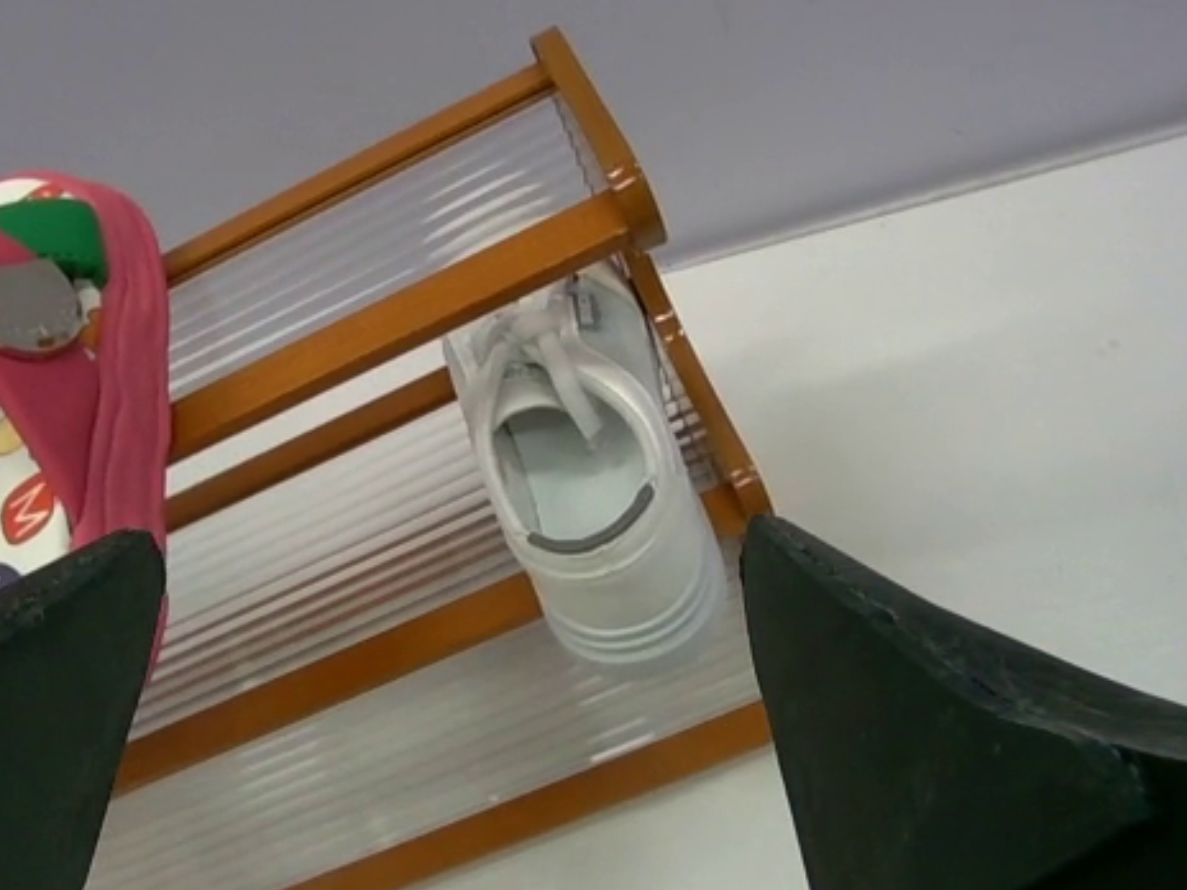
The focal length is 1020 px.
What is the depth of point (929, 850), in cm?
8.8
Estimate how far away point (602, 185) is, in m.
0.33
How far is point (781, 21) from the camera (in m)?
0.55
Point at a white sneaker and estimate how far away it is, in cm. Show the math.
Position in the image: (607, 525)
Endpoints: (497, 509), (678, 451)
Apparent span = √((678 − 497)² + (509 − 451)²) = 190 px
True span ≈ 6.7 cm
Depth = focal length × true span ÷ apparent span = 1020 × 6.7 ÷ 190 = 36.0 cm
